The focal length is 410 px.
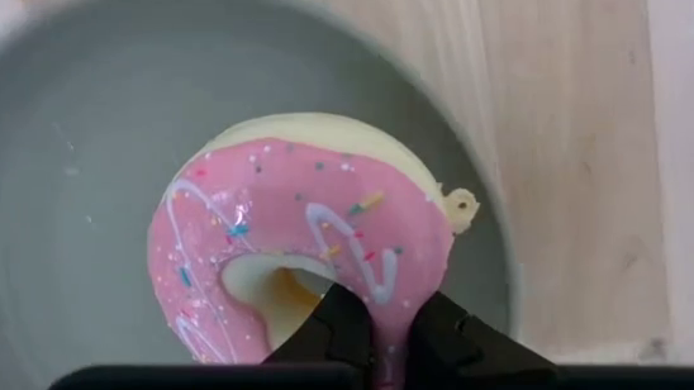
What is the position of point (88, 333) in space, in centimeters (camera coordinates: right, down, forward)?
(-9.9, 5.3, 15.2)

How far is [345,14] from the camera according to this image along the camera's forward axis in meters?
0.127

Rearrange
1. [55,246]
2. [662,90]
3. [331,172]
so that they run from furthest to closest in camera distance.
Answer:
[55,246] > [662,90] > [331,172]

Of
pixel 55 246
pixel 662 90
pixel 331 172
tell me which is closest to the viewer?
pixel 331 172

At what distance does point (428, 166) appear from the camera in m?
0.131

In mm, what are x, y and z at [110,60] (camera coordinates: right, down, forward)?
(-77, -44, 132)

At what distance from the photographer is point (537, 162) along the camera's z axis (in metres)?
0.129

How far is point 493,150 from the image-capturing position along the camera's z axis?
130 mm

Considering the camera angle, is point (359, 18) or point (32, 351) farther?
point (32, 351)

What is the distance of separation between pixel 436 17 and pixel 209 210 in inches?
3.48

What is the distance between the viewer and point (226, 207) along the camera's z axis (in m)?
0.086

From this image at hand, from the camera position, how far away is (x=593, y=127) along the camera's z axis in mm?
126

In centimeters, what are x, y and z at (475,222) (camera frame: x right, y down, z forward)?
(4.2, 0.9, 13.4)

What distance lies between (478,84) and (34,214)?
16.0cm

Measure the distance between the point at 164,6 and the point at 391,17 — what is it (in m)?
0.073

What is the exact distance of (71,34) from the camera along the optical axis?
0.134 metres

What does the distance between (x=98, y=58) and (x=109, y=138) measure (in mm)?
26

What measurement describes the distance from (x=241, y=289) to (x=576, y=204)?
105 mm

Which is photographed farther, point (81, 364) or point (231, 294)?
point (81, 364)

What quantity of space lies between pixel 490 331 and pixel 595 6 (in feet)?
0.342

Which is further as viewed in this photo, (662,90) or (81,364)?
(81,364)

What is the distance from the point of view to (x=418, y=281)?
0.079m

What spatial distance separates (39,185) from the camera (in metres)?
0.142
